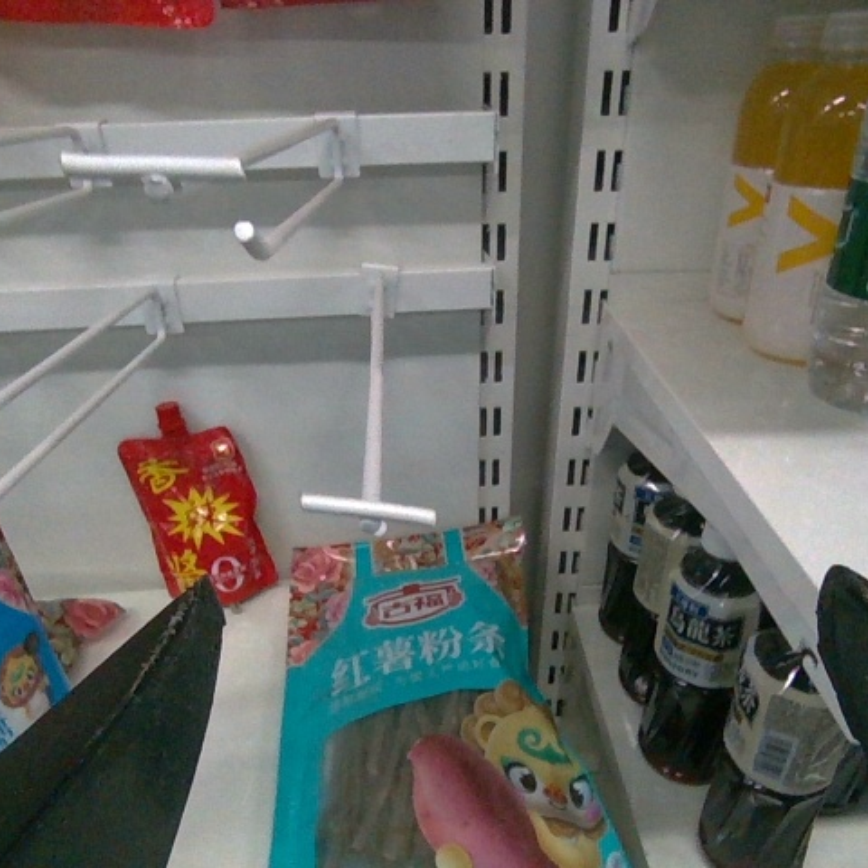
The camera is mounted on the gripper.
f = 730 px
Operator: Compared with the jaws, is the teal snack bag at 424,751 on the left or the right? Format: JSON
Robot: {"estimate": "left"}
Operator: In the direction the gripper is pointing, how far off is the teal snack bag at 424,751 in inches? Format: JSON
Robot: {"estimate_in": 7.8}
